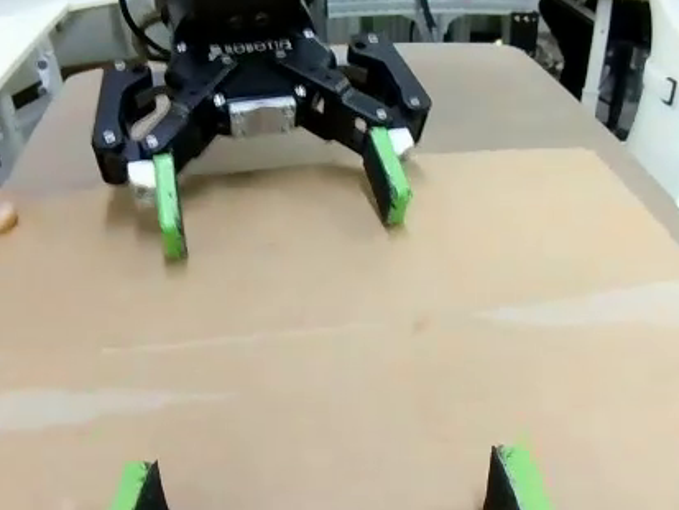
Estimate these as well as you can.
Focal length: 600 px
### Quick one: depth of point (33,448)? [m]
about 0.151 meters

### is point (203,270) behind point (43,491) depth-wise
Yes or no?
yes

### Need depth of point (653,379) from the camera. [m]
about 0.172 meters

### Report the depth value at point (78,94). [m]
about 0.635 meters

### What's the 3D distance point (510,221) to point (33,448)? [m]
about 0.199 meters

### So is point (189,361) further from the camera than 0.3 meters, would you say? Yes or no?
no

